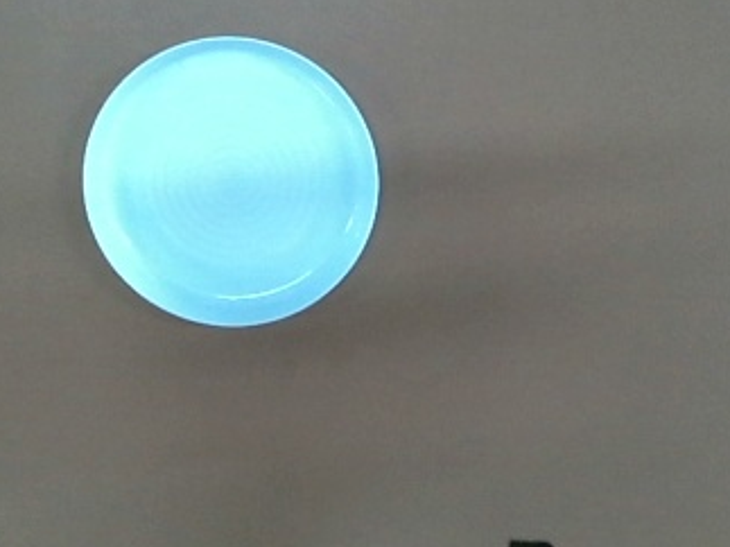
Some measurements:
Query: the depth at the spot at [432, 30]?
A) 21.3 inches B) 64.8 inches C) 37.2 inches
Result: A) 21.3 inches
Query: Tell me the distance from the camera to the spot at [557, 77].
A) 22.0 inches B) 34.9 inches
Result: A) 22.0 inches
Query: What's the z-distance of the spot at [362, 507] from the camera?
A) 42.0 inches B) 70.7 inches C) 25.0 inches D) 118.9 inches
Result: C) 25.0 inches
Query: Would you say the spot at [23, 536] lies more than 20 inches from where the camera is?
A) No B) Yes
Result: B) Yes
